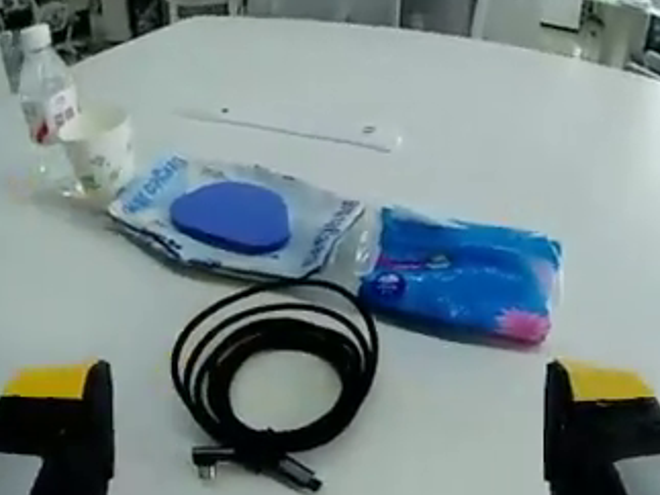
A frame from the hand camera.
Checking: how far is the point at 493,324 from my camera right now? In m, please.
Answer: 0.272m
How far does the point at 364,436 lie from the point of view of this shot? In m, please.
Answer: 0.233m
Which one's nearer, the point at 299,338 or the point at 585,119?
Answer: The point at 299,338
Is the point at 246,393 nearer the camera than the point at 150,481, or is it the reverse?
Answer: The point at 150,481
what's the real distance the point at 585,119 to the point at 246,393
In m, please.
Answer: 0.620m
